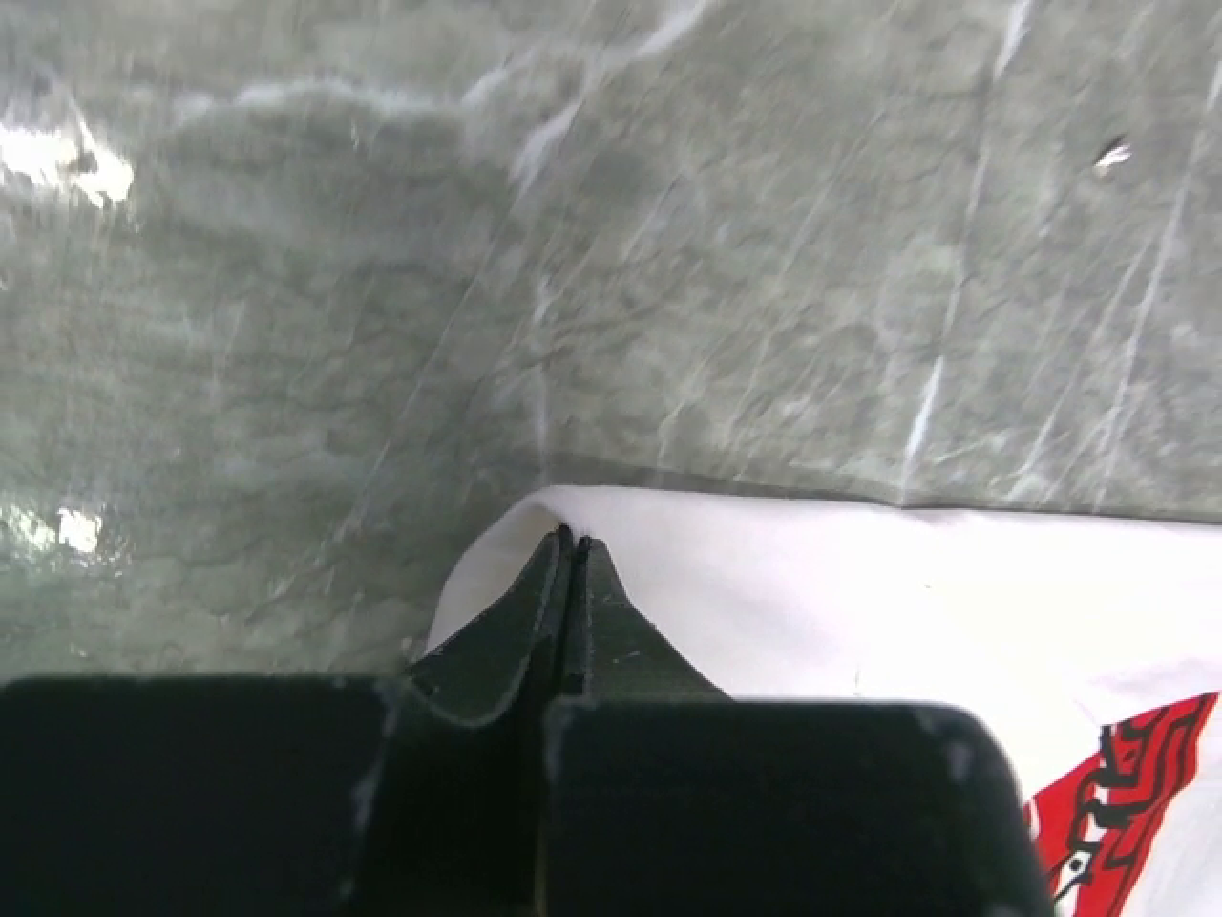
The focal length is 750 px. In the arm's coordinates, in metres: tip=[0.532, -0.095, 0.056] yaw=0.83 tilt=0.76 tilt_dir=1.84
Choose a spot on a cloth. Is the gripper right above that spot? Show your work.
Cloth: at (1072, 629)
Spot straight below the gripper: (517, 500)
Error right in the picture ≈ 0.231 m
Error up in the picture ≈ -0.084 m
Picture right, in the arm's axes = (cos(yaw), sin(yaw)) = (cos(0.83), sin(0.83)) = (0.675, 0.738)
Picture up, in the arm's axes = (-sin(yaw), cos(yaw)) = (-0.738, 0.675)
Move = error right * picture right + error up * picture up = 0.231 * (0.675, 0.738) + (-0.084) * (-0.738, 0.675) = (0.218, 0.114) m
New position = tip + move = (0.532, -0.095) + (0.218, 0.114) = (0.750, 0.019) m
Length of the move = sqrt(0.218^2 + 0.114^2) = 0.246 m
Lined up (within 0.02 m)? 0.246 >= 0.02, so no
